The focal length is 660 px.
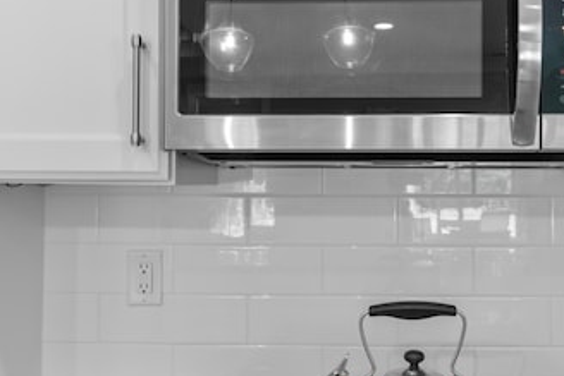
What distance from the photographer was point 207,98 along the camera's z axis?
115cm

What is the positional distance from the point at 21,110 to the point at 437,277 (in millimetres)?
884

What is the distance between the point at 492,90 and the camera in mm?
1059

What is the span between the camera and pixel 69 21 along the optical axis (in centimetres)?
123

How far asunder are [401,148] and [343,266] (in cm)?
45

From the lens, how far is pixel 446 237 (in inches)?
56.0

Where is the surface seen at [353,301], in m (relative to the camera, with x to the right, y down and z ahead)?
(0.16, 0.25, 1.45)

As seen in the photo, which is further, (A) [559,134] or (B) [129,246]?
(B) [129,246]

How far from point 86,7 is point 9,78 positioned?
19 cm

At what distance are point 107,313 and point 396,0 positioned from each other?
955 mm

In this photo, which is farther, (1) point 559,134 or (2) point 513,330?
(2) point 513,330

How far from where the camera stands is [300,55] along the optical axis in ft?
3.69

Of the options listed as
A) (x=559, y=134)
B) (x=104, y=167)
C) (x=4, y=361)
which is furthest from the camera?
(x=4, y=361)

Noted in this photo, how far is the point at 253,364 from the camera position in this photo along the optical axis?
149 centimetres

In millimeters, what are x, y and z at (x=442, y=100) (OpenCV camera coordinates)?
(270, -148, 1077)

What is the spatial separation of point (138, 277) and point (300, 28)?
2.37 ft

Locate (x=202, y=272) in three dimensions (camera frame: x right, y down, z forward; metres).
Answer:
(-0.17, 0.19, 1.52)

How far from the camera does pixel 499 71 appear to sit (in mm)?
1056

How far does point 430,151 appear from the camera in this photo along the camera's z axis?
1117 mm

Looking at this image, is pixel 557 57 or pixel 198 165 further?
pixel 198 165

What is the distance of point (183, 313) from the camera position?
1527mm

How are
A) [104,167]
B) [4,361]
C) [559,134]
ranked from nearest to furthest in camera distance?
[559,134] → [104,167] → [4,361]

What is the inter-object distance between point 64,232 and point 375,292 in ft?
2.35
